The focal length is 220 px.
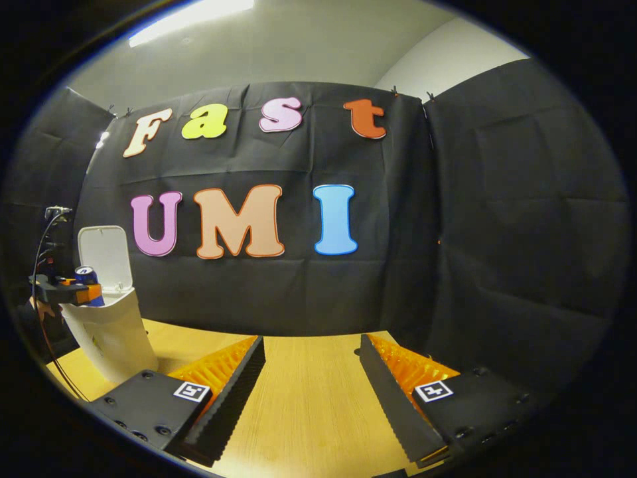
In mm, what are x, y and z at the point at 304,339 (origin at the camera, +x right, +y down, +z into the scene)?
(-45, 399, 695)

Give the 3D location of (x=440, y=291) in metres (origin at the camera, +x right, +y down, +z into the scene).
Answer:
(0.514, 0.233, 0.793)

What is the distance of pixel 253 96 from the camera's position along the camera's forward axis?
2.789 ft

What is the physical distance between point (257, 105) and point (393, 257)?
3.207ft

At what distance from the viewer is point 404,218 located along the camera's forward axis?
803 millimetres

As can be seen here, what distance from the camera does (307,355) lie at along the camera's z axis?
58.2 centimetres

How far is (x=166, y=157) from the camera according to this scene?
75.4 cm

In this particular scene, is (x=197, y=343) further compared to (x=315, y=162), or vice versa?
(x=315, y=162)

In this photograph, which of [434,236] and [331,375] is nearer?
[331,375]

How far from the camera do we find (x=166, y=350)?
0.51 m

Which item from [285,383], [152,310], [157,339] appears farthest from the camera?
[152,310]

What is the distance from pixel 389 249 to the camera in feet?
2.53

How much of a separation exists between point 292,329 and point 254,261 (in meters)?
0.33

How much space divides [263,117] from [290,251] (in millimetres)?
689

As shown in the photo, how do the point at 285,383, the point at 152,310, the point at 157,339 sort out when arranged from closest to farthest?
the point at 285,383 → the point at 157,339 → the point at 152,310

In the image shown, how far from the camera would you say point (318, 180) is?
0.79 metres

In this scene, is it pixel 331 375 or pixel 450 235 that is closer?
pixel 331 375

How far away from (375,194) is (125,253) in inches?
33.64

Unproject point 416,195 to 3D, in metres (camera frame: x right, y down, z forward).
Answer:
(0.401, -0.210, 0.825)

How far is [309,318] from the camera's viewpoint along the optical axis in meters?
0.77

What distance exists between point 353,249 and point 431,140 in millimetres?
733

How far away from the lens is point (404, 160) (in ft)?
2.66

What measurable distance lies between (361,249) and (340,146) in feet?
1.55
